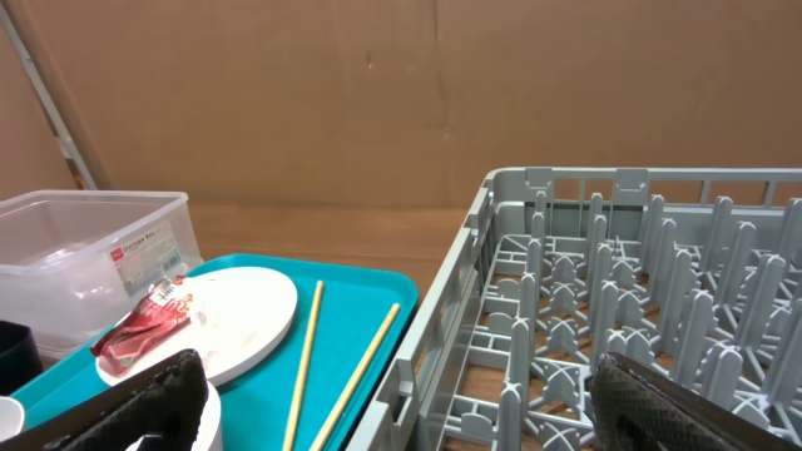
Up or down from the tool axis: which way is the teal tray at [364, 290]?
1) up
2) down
2)
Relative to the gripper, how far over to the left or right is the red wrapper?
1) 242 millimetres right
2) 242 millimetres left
2)
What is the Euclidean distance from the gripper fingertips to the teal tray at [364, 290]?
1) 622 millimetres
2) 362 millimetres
2)
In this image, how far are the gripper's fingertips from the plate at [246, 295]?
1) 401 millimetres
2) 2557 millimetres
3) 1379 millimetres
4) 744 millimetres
1)
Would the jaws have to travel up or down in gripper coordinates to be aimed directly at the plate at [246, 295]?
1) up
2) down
2)
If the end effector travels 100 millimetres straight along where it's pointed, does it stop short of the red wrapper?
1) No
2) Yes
2)
